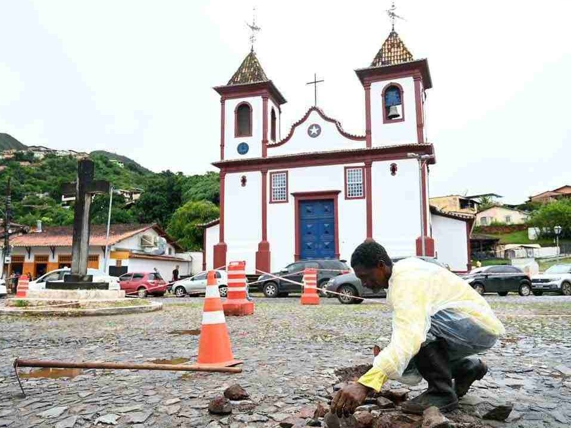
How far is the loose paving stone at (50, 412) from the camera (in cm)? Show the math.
Endpoints: (37, 415), (67, 409)
Real span ≈ 19.1 cm
Span in pixels = √((67 − 37)² + (415 − 409)²) = 31 px
Focal length ≈ 460 px
Depth = focal length × real span ÷ span in pixels = 460 × 19.1 ÷ 31 = 283.4 cm
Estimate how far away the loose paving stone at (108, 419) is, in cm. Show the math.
Endpoints: (93, 422), (120, 417)
Real span ≈ 16.2 cm
Span in pixels = √((120 − 93)² + (422 − 417)²) = 27 px
Depth = focal length × real span ÷ span in pixels = 460 × 16.2 ÷ 27 = 276.0 cm
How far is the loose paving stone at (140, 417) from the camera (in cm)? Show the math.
Endpoints: (125, 420), (152, 414)
Real span ≈ 16.6 cm
Span in pixels = √((152 − 125)² + (420 − 414)²) = 28 px
Depth = focal length × real span ÷ span in pixels = 460 × 16.6 ÷ 28 = 272.7 cm
